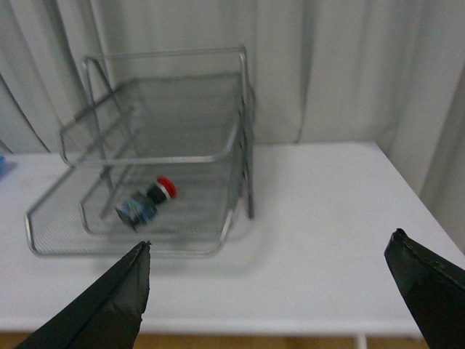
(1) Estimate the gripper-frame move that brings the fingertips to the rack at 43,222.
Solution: In the end effector's own frame, reaching the rack at 43,222 takes a move of 25 cm left, 16 cm down and 21 cm forward.
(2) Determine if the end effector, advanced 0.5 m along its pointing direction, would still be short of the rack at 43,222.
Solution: nope
